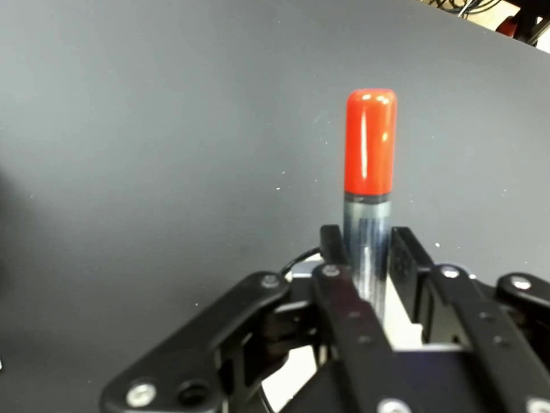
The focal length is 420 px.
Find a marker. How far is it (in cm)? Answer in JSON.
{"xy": [371, 102], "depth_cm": 14.7}
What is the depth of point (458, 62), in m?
0.355
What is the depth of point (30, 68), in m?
0.298
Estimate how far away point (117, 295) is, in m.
0.261
